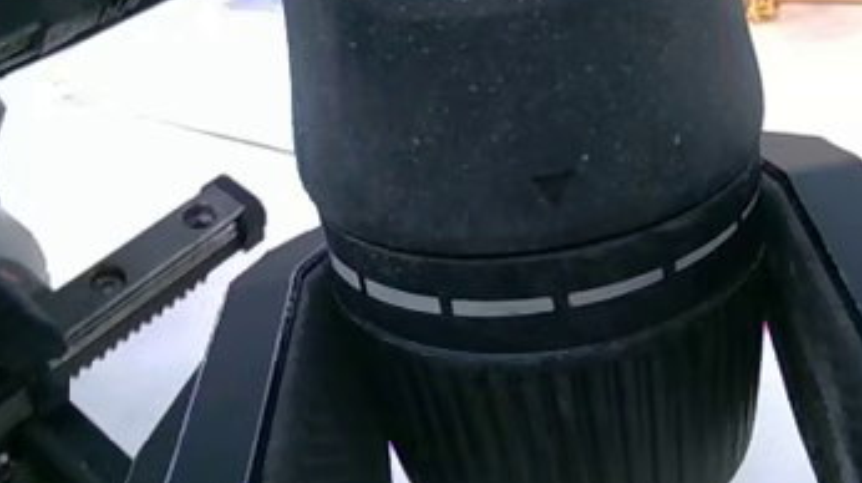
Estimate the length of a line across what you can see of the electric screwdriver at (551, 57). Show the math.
Physical size ≈ 3.5 cm
Endpoints: (291, 84), (747, 38)
Size in the image = √((747 - 291)² + (84 - 38)²) = 458 px
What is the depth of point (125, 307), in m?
0.158
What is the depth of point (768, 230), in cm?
8.0
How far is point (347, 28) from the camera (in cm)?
6.8
